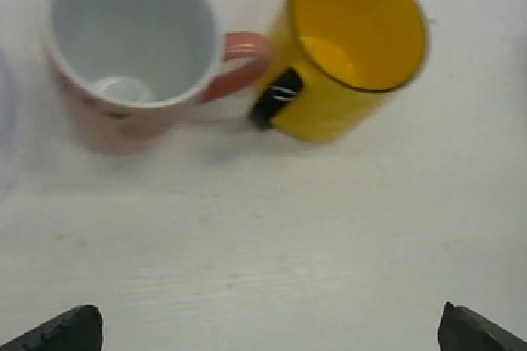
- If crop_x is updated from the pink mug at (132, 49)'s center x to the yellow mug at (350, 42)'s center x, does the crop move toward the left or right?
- Right
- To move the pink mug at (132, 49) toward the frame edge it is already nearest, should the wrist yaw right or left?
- Right
